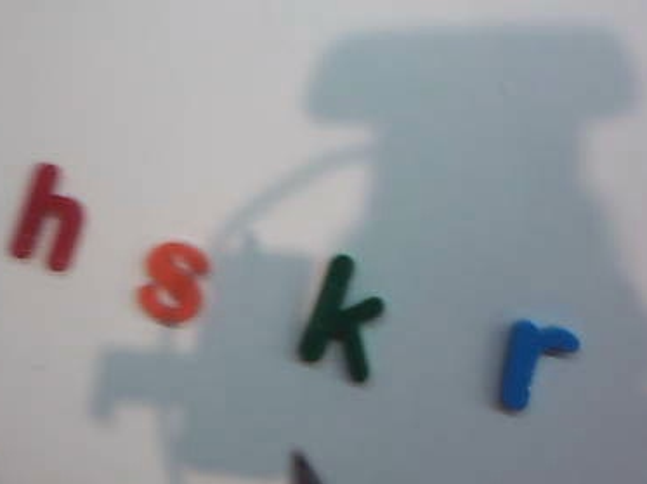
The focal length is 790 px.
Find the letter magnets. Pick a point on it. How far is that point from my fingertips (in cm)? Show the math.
Where the fingertips would meet: pixel (134, 469), depth ~ 9.6 cm
Letter magnets: pixel (172, 283), depth ~ 24.1 cm
Forward = object depth - fingertip depth = 24.1 - 9.6 = 14.5 cm
Right of the fingertips ~ -0.2 cm
Down from the fingertips ~ 0.0 cm
Total distance = sqrt(forward**2 + right**2 + down**2) = sqrt(14.5**2 + (-0.2)**2 + 0.0**2) = 14.5 cm
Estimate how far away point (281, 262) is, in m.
0.234
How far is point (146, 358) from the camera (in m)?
0.241
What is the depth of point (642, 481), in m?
0.202
